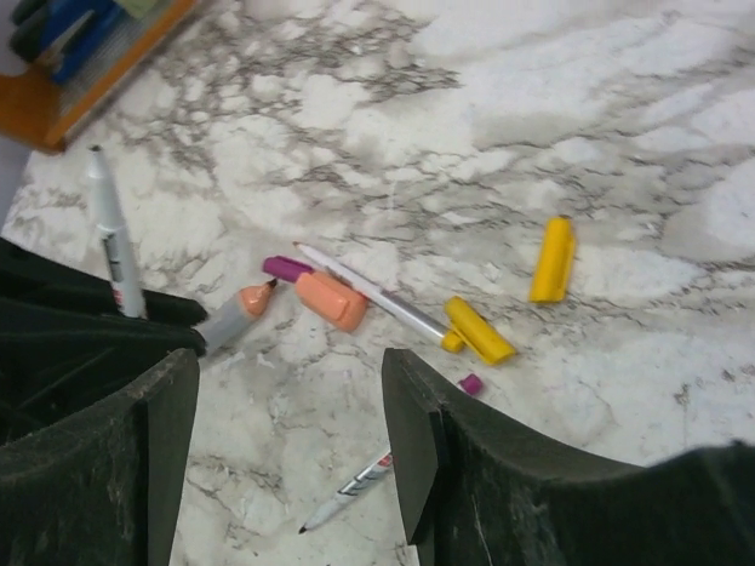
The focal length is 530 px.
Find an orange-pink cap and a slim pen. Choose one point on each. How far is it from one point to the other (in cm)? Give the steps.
Orange-pink cap: at (329, 298), depth ≈ 30.7 cm
Slim pen: at (367, 291), depth ≈ 30.1 cm
Gap in the image plane ≈ 2.2 cm
Depth gap = 30.7 − 30.1 = 0.6 cm
Total distance = √(gap in the image plane² + depth gap²) = √(2.2² + 0.6²) = 2.3 cm
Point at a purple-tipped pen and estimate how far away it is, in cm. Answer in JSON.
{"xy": [367, 479], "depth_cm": 27.8}
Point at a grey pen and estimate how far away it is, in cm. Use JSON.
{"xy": [232, 316], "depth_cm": 35.7}
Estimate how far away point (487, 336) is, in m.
0.254
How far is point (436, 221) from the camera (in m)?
0.297
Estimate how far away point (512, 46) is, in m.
0.292
